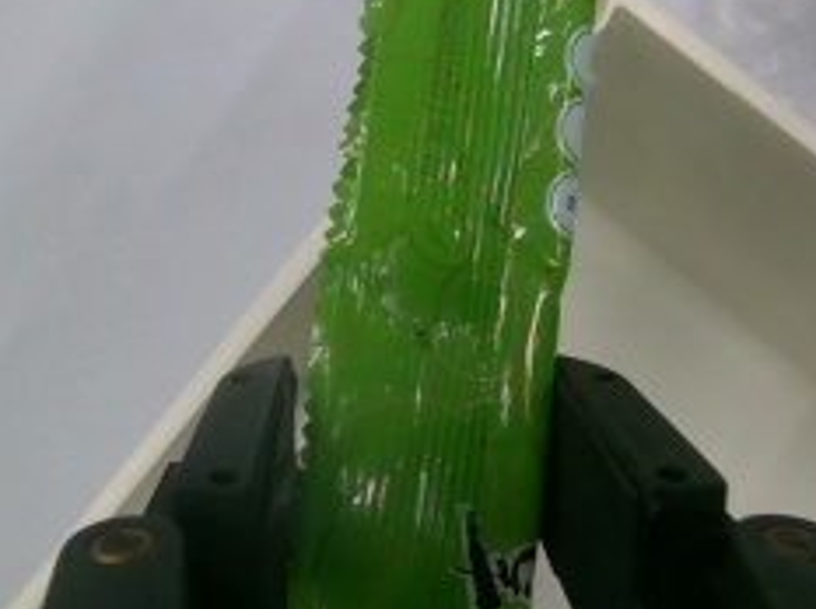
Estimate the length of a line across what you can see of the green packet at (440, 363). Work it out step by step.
Physical span ≈ 2.9 cm
Opposite edges: (314, 351), (548, 374)
Span in pixels = √((548 − 314)² + (374 − 351)²) = 235 px
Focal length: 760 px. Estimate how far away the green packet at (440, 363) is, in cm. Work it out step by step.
Distance = focal length × physical span / span in pixels = 760 × 2.9 / 235 = 9.4 cm
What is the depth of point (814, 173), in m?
0.15
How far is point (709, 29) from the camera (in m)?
0.23
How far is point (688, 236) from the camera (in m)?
0.20
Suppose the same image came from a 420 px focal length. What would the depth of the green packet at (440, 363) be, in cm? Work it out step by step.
Distance = focal length × physical span / span in pixels = 420 × 2.9 / 235 = 5.2 cm
